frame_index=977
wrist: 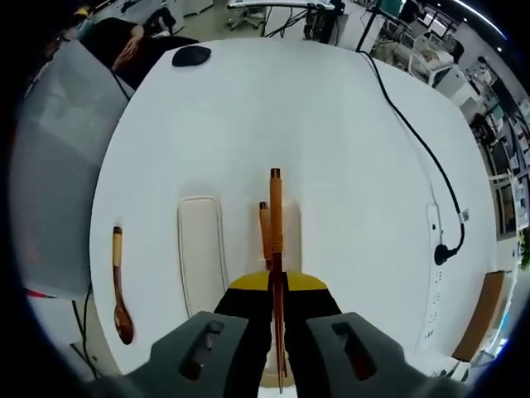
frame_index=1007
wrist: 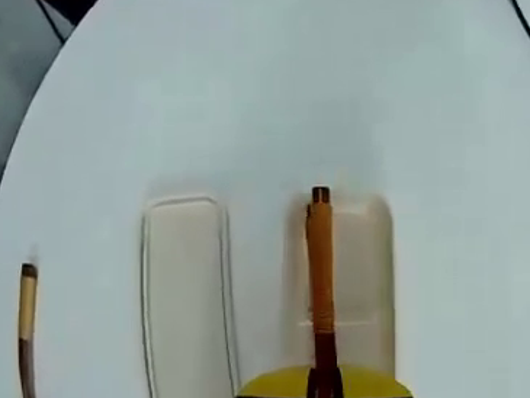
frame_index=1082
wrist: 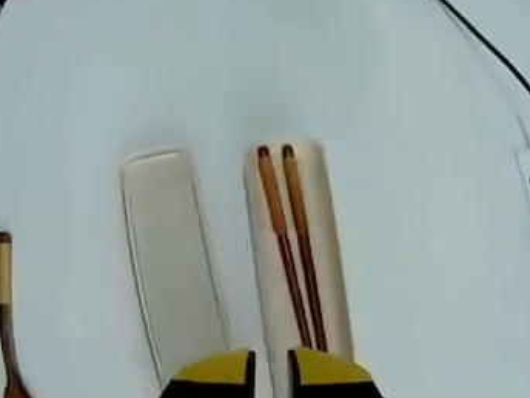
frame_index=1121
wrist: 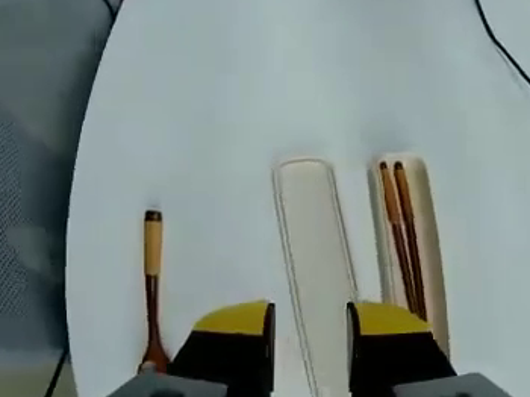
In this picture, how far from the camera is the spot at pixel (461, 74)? 33.9 cm
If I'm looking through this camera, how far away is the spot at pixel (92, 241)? 26.2 cm
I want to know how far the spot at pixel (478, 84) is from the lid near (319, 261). 32.2 cm
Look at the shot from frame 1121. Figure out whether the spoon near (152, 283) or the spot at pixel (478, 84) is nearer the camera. The spoon near (152, 283)
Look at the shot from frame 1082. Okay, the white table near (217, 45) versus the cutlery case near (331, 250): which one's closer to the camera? The cutlery case
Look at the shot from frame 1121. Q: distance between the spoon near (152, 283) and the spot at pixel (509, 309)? 35.7 cm
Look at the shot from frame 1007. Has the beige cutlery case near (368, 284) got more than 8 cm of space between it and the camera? Yes
